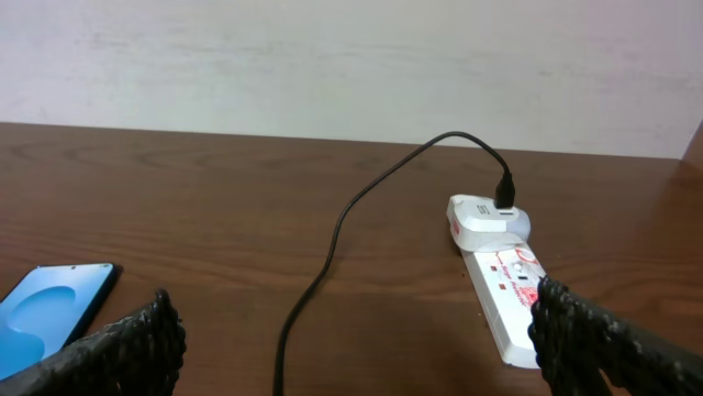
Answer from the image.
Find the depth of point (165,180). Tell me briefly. Somewhere near 47.9 cm.
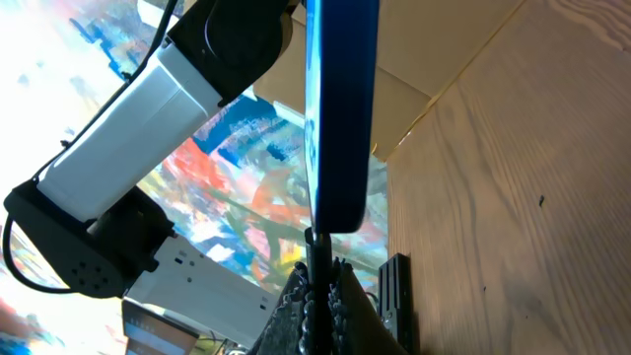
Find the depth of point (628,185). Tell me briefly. Somewhere near 28.3 cm.
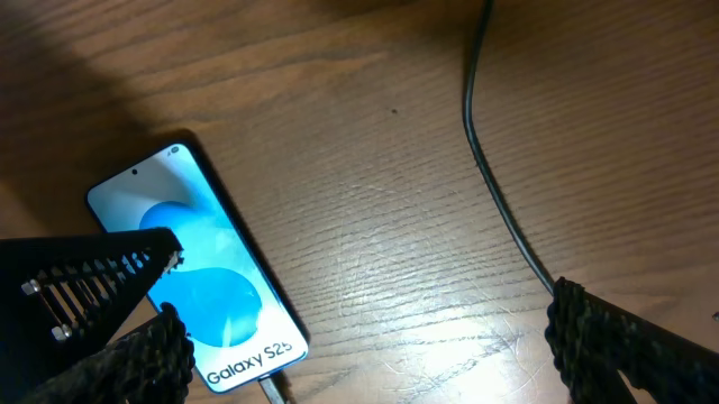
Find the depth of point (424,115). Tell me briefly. Somewhere near 19.7 cm.
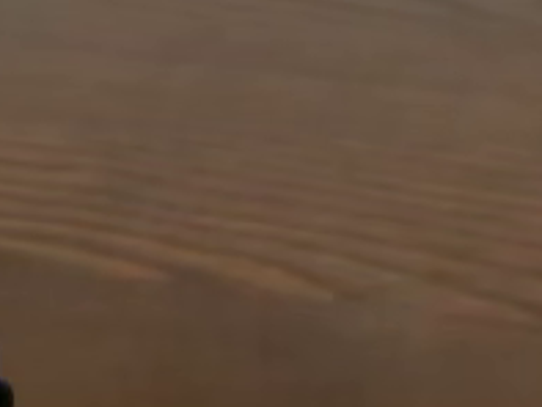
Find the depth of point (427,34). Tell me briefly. Somewhere near 47.0 cm.
